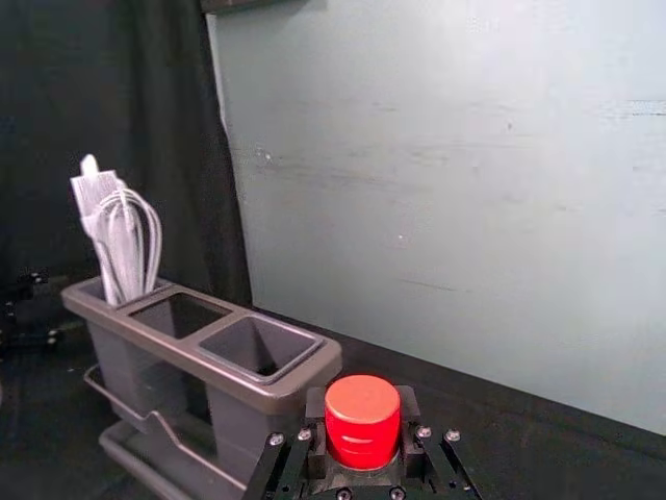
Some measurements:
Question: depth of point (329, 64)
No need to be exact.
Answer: From the viewpoint of this photo, point (329, 64) is 74 cm away.

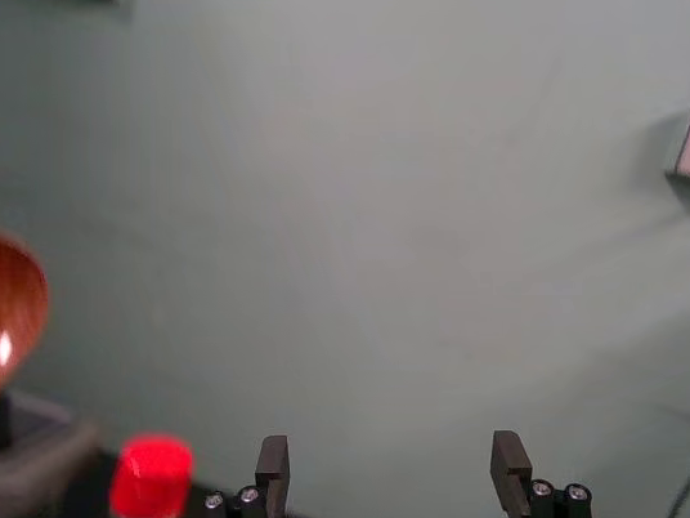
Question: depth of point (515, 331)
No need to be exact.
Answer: From the viewpoint of this photo, point (515, 331) is 73 cm away.

